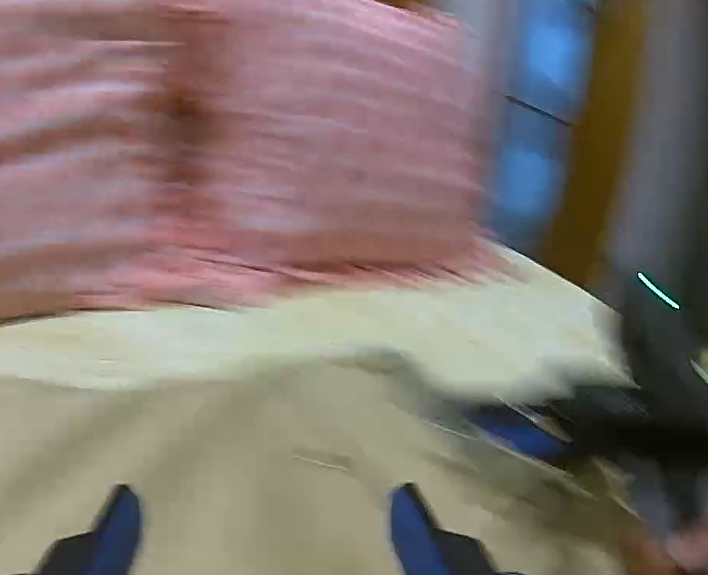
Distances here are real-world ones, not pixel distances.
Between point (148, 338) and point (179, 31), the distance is 351 mm.
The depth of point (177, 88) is 493 mm.
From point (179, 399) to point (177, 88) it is 374 mm.
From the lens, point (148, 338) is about 361 mm away.
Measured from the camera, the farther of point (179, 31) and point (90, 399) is point (179, 31).
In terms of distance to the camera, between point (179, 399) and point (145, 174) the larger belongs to point (145, 174).
